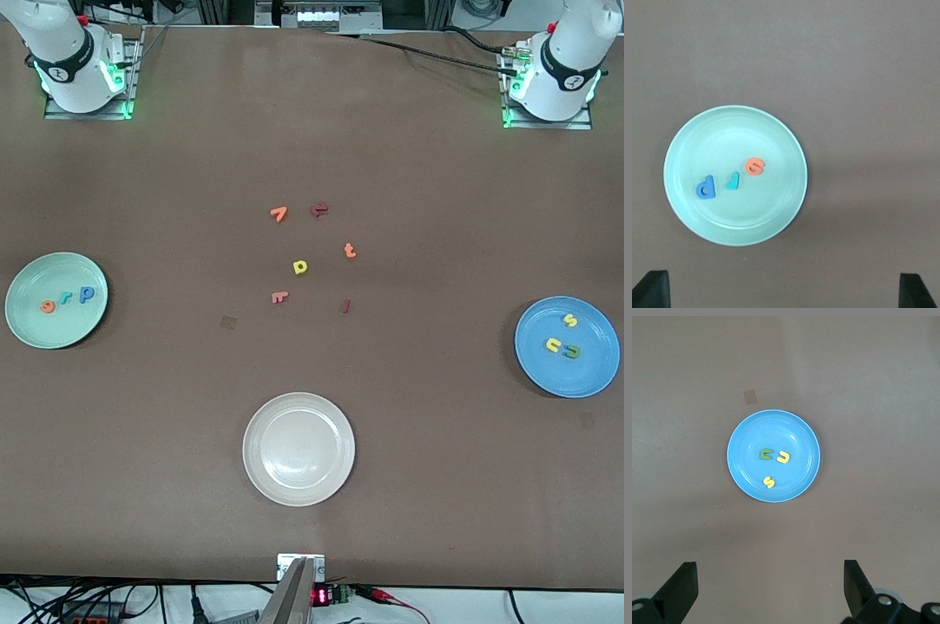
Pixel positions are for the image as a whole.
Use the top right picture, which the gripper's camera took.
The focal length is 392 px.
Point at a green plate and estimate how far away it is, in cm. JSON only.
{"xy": [737, 221], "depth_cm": 56.9}
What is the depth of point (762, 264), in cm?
58.1
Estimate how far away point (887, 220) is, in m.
0.572
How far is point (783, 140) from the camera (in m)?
0.549
